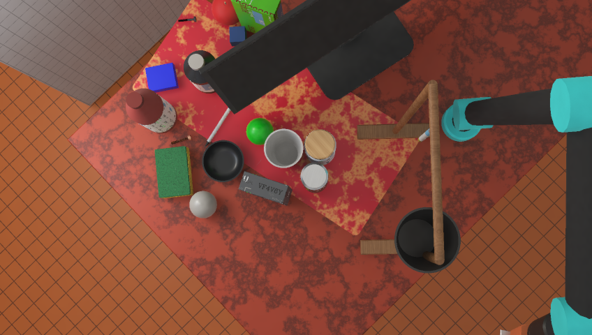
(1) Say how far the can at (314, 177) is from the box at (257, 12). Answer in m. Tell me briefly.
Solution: About 0.33 meters.
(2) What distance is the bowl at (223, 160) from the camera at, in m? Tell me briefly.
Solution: Roughly 1.38 meters from the viewpoint.
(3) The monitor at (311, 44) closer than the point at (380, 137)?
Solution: yep
